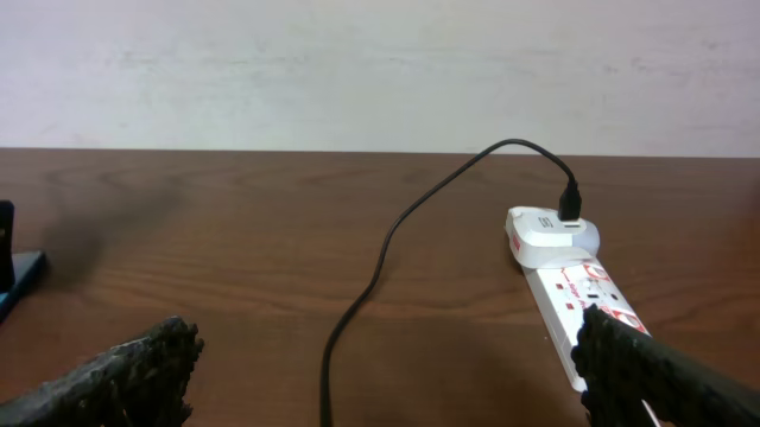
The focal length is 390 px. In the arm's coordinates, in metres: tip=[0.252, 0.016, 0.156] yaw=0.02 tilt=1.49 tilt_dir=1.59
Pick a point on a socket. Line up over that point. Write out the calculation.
Socket: pixel (583, 295)
Spot straight below the gripper: below the picture
Offset right in the picture ≈ 0.158 m
Offset up in the picture ≈ 0.167 m
Picture right, in the arm's axes = (cos(yaw), sin(yaw)) = (cos(0.02), sin(0.02)) = (1.000, 0.020)
Picture up, in the arm's axes = (-sin(yaw), cos(yaw)) = (-0.020, 1.000)
Move = offset right · picture right + offset up · picture up = 0.158 · (1.000, 0.020) + 0.167 · (-0.020, 1.000) = (0.155, 0.170) m
Goal = tip + move = (0.252, 0.016) + (0.155, 0.170) = (0.407, 0.186) m
Length of the move = √(0.155² + 0.170²) = 0.230 m
Lined up to begin with (within 0.02 m)? 0.230 ≥ 0.02, so no
